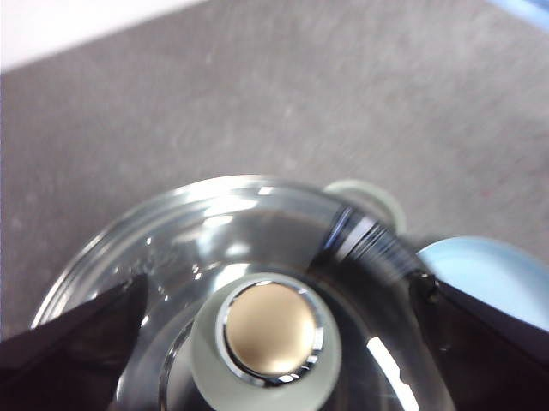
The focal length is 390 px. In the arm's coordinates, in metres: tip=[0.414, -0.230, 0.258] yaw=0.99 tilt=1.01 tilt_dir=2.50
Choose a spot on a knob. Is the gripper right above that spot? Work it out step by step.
Knob: at (267, 342)
Going straight down, the gripper lands at: (272, 331)
Gap right in the picture ≈ -0.002 m
Gap up in the picture ≈ -0.005 m
Picture right, in the arm's axes = (cos(yaw), sin(yaw)) = (cos(0.99), sin(0.99)) = (0.549, 0.836)
Picture up, in the arm's axes = (-sin(yaw), cos(yaw)) = (-0.836, 0.549)
Move = gap right * picture right + gap up * picture up = -0.002 * (0.549, 0.836) + (-0.005) * (-0.836, 0.549) = (0.003, -0.004) m
New position = tip + move = (0.414, -0.230) + (0.003, -0.004) = (0.417, -0.234) m
Distance to move = sqrt(0.003^2 + (-0.004)^2) = 0.005 m
Lined up (within 0.02 m)? 0.005 < 0.02, so yes
